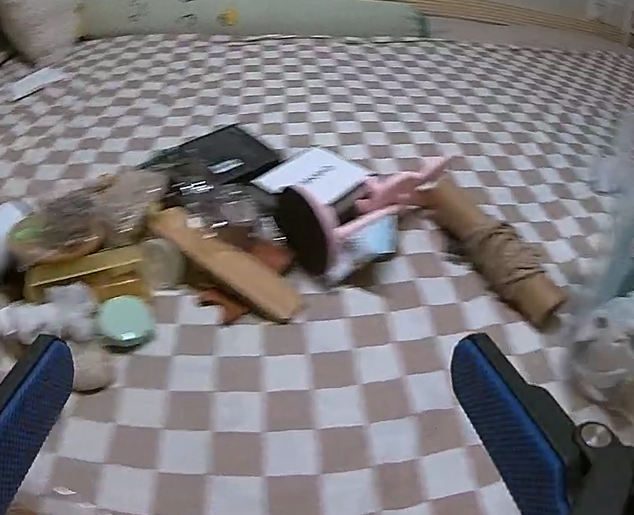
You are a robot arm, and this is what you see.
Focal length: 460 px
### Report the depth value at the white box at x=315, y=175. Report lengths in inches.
20.4 inches from the camera.

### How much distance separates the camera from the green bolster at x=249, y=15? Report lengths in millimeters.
Around 989 millimeters.

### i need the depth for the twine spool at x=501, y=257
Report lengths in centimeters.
The depth is 44.5 centimeters.

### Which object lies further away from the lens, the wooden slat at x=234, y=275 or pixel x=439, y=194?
That's pixel x=439, y=194.

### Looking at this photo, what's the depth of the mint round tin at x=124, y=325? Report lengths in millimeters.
It's about 377 millimeters away.

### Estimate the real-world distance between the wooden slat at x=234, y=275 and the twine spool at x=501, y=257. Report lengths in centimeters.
It's about 27.0 centimeters.

